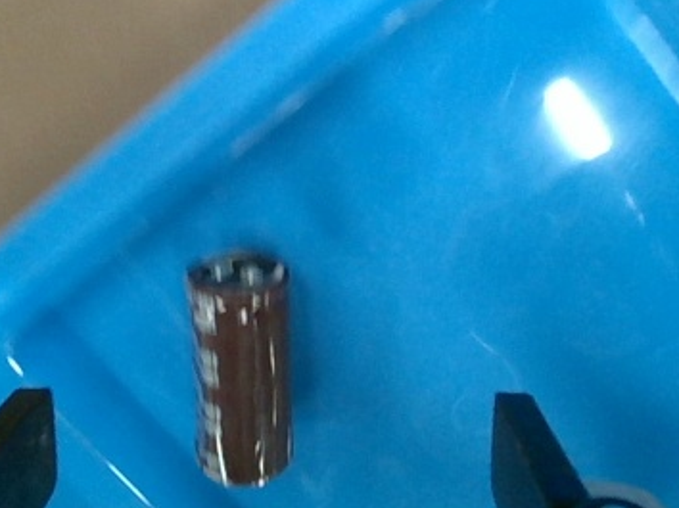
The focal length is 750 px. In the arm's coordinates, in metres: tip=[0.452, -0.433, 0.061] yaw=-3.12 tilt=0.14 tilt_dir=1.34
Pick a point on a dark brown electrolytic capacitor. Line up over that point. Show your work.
Dark brown electrolytic capacitor: pixel (240, 288)
Spot straight below the gripper: (289, 336)
Error right in the image: about -0.012 m
Error up in the image: about 0.017 m
Image right, in the arm's axes = (cos(yaw), sin(yaw)) = (cos(-3.12), sin(-3.12)) = (-1.000, -0.022)
Image up, in the arm's axes = (-sin(yaw), cos(yaw)) = (0.022, -1.000)
Move = error right * image right + error up * image up = -0.012 * (-1.000, -0.022) + 0.017 * (0.022, -1.000) = (0.012, -0.017) m
New position = tip + move = (0.452, -0.433) + (0.012, -0.017) = (0.464, -0.450) m
Length of the move = sqrt(0.012^2 + (-0.017)^2) = 0.021 m
Already lined up (within 0.02 m)? 0.021 >= 0.02, so no
